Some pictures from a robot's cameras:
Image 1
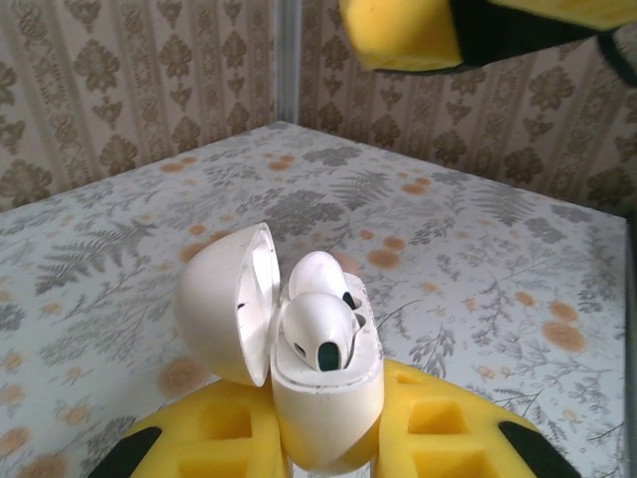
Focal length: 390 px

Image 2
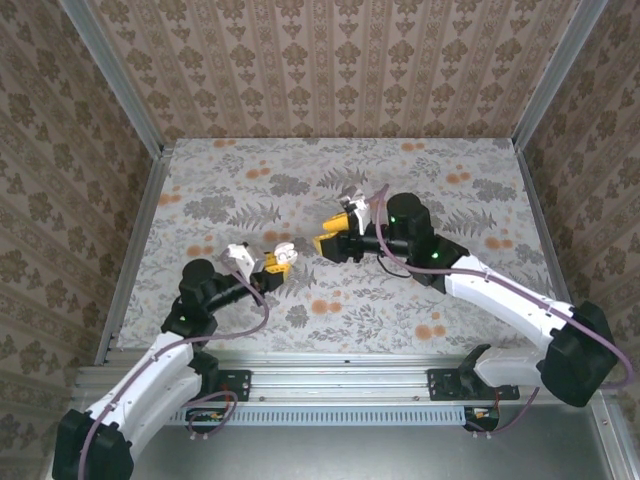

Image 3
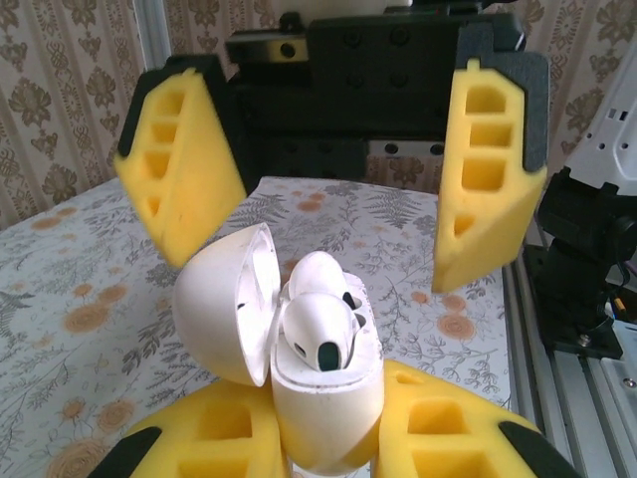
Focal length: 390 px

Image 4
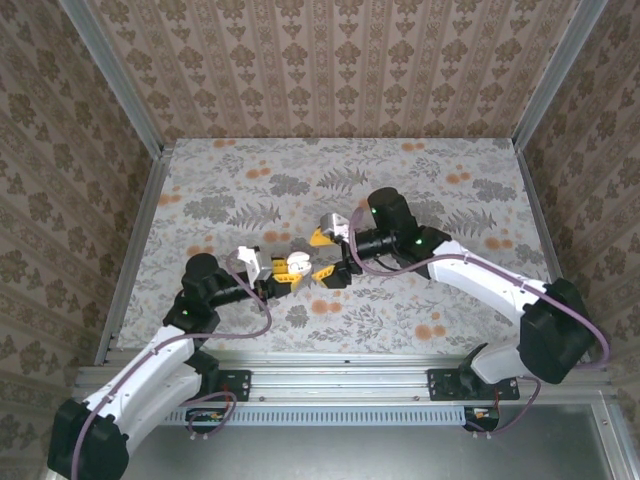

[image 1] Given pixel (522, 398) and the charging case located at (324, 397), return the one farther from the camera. pixel (522, 398)
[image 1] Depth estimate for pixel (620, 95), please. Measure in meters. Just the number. 0.592
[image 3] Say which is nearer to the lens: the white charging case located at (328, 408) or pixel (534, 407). white charging case located at (328, 408)
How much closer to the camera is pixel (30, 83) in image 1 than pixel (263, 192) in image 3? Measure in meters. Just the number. 0.210
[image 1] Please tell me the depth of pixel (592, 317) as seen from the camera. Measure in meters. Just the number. 0.409
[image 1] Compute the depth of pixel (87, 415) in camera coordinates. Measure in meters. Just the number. 0.284
